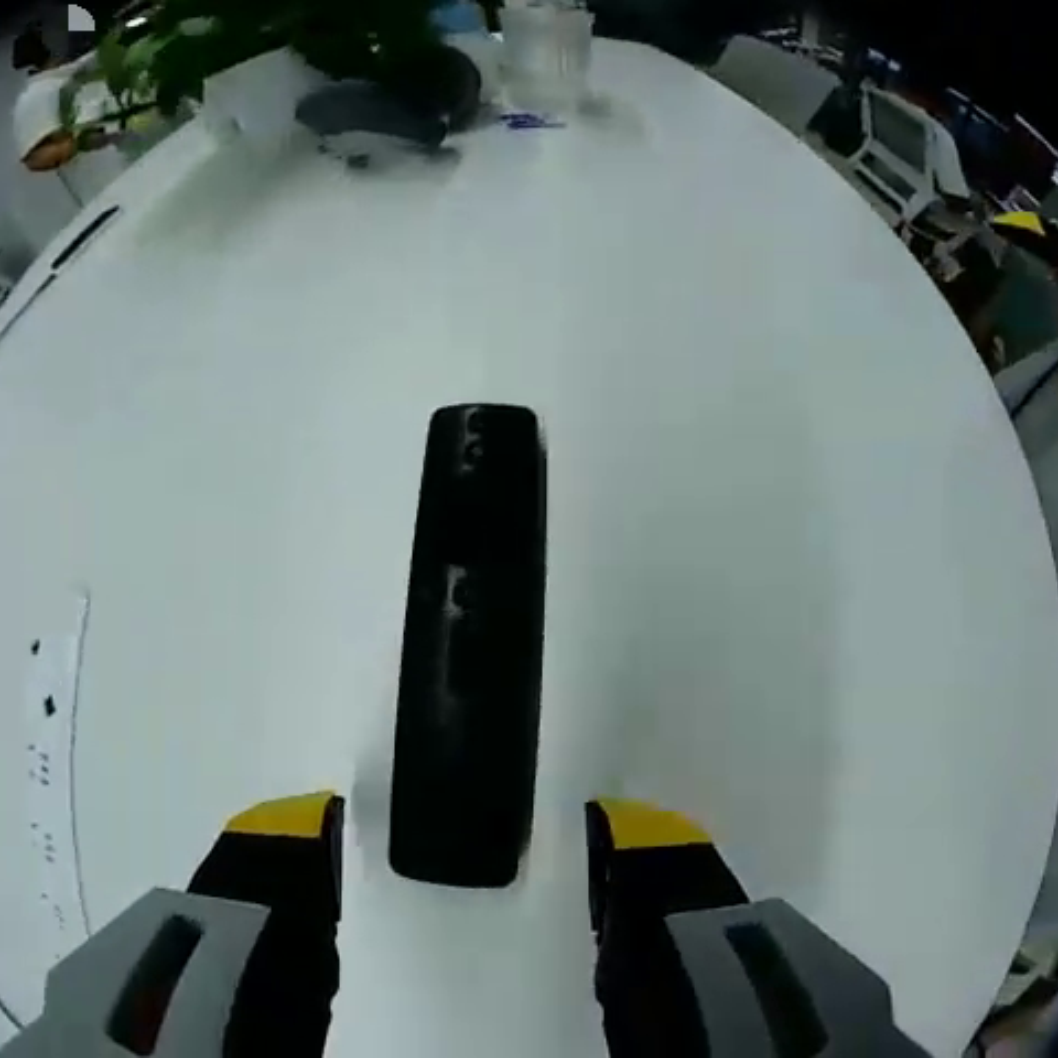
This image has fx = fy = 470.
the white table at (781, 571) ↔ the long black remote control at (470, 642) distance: 12.3 cm
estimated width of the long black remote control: 3.8 cm
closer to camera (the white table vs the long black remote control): the long black remote control
